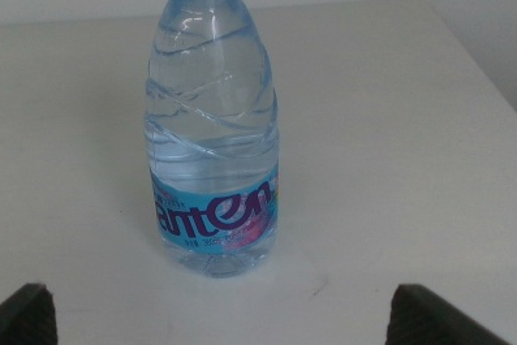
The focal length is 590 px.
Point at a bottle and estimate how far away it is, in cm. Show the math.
Position in the image: (212, 108)
Edge pixels: (147, 105), (276, 105)
Span in the image = 276 - 147 = 129 px
True span: about 6.0 cm
Distance from the camera = focal length * true span / span in the image = 590 * 6.0 / 129 = 27.4 cm
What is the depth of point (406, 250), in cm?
32.8
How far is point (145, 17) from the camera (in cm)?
63.0
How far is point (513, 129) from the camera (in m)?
0.417
